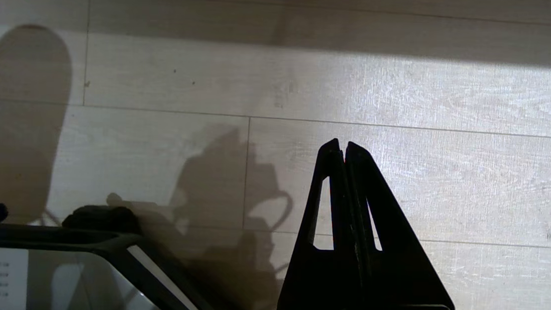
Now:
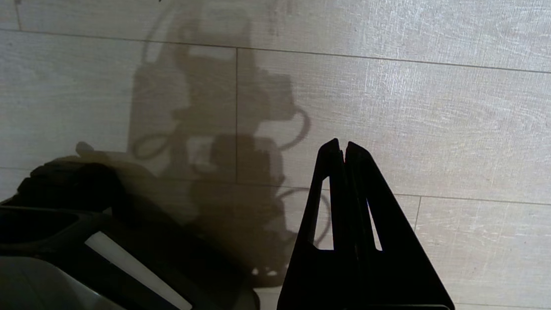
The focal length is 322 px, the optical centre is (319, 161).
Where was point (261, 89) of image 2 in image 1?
[267, 148]
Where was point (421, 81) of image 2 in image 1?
[395, 141]
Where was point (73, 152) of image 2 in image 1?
[103, 202]
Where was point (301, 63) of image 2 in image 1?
[300, 128]
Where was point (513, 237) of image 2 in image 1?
[492, 278]
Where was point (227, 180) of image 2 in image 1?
[234, 226]
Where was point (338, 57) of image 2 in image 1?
[329, 124]
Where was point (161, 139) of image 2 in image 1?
[181, 190]
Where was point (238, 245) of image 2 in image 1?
[240, 290]
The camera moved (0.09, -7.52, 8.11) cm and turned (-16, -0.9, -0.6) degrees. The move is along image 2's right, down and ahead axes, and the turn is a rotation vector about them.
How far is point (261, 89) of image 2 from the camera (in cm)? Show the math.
Match in image 1: (267, 148)
Lens distortion: small
With the camera's turn undone = (267, 148) rotated by (16, 0.9, 0.6) degrees = (270, 54)
Parallax in y = 54 - 89 = -35 px
Pixels from centre = 54 - 161 = -107 px
Depth = (focal length × move down - pixels from centre × move ahead) / parallax = (322 × (-7.52) - (-107) × 8.11) / (-35) = (-2421.44 - (-867.77)) / (-35) = -1553.67 / (-35) = 44.4 cm
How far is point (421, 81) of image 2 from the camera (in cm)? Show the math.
Match in image 1: (395, 141)
Lens distortion: small
With the camera's turn undone = (395, 141) rotated by (16, 0.9, 0.6) degrees = (406, 47)
Parallax in y = 47 - 81 = -34 px
Pixels from centre = 47 - 161 = -114 px
Depth = (focal length × move down - pixels from centre × move ahead) / parallax = (322 × (-7.52) - (-114) × 8.11) / (-34) = (-2421.44 - (-924.54)) / (-34) = -1496.9 / (-34) = 44.0 cm
